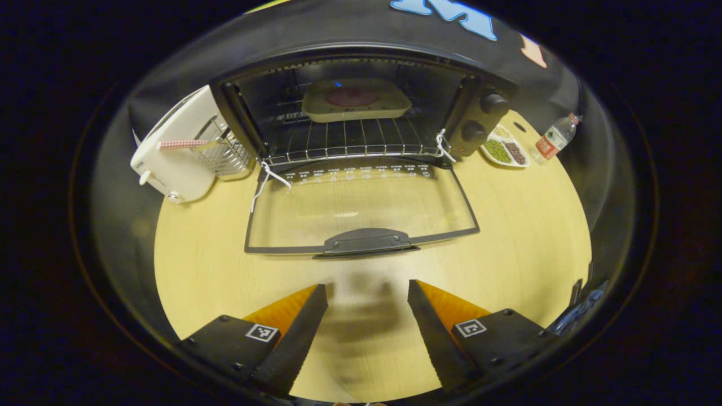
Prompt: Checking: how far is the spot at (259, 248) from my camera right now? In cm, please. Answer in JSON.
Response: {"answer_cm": 15.6}

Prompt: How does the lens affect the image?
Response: Strong fisheye distortion, dark edges

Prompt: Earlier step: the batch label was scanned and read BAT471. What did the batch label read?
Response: The batch label read BAT471.

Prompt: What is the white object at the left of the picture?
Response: It is a white toaster.

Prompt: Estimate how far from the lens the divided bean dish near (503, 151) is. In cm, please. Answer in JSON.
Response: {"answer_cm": 27.0}

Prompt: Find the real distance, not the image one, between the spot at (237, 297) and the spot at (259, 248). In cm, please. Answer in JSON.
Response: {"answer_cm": 10.4}

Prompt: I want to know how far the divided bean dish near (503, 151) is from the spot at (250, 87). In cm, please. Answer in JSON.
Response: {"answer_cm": 44.0}

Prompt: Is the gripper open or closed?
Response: Open

